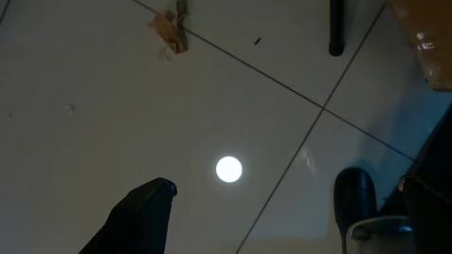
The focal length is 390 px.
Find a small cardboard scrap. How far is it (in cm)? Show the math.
Location: (168, 27)
Edge pixels: (152, 26), (182, 26)
Apparent span = 182 - 152 = 30 px
Real span ≈ 5.3 cm
Distance from the camera = focal length × real span / apparent span = 390 × 5.3 / 30 = 68.9 cm
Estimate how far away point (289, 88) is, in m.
0.660
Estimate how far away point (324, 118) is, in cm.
66.6
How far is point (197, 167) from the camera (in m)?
0.704
